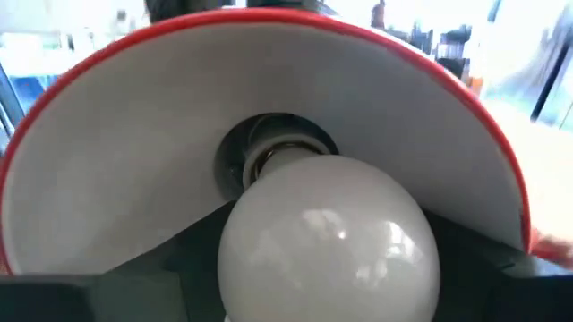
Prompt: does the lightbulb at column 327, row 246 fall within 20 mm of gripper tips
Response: Nope.

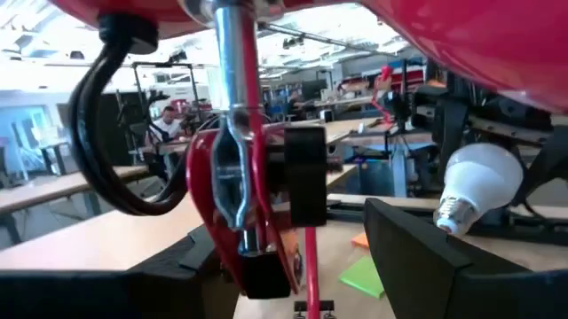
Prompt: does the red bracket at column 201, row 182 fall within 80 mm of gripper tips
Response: Yep.

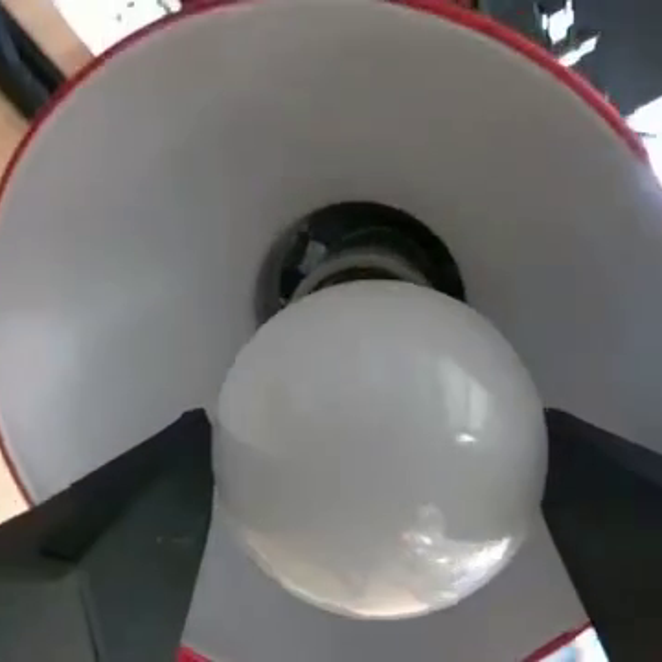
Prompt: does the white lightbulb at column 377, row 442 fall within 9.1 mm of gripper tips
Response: Nope.

